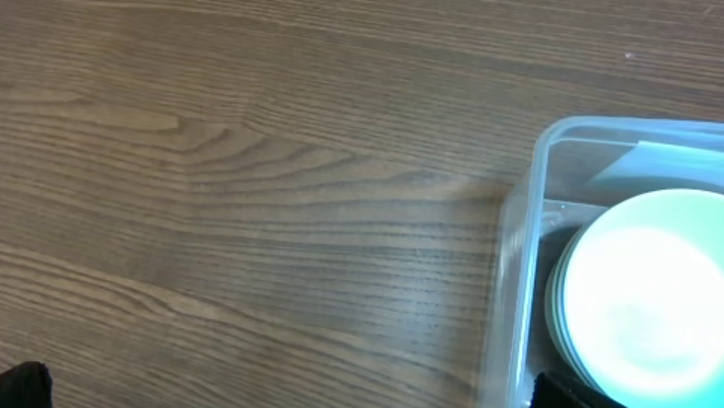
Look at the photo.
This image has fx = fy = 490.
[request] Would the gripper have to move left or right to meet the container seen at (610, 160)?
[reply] Right.
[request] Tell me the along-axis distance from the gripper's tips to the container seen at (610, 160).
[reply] 16.7 centimetres.
